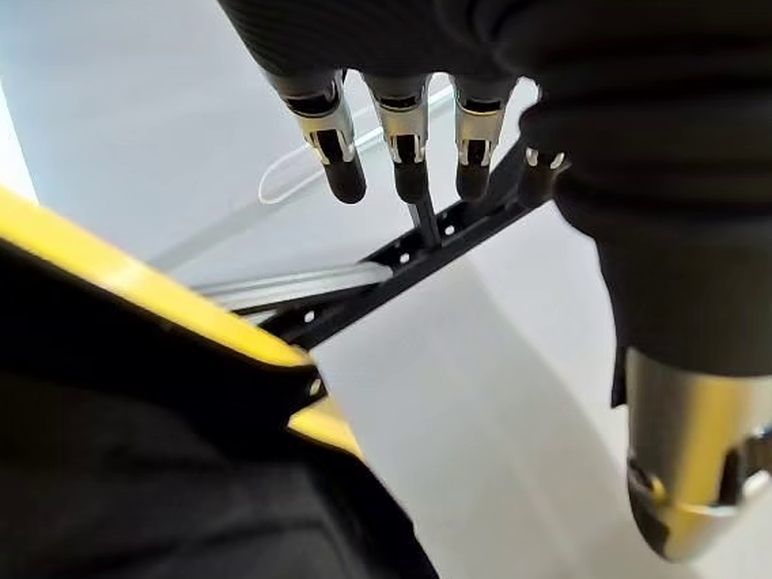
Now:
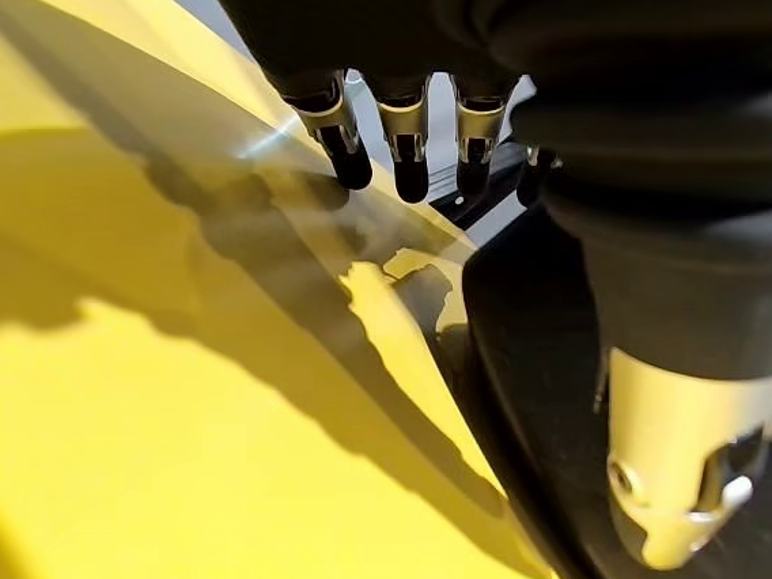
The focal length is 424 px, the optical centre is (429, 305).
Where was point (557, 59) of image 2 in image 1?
on the gripper
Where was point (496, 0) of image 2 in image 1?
on the gripper
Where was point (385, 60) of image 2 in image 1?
on the gripper
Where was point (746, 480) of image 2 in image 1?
on the gripper
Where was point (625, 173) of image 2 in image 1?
on the gripper
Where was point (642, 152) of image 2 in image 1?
on the gripper
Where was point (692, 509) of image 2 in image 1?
on the gripper
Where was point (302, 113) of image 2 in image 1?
on the gripper
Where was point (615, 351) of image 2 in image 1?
on the gripper
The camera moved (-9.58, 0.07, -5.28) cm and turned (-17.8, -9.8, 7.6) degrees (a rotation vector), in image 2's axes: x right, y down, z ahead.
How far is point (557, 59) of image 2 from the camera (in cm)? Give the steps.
Match in image 1: it moves with the camera, so can't triangulate
Estimated depth ≈ 5.4 cm
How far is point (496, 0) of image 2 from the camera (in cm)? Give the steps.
Match in image 1: it moves with the camera, so can't triangulate
Estimated depth ≈ 5.4 cm
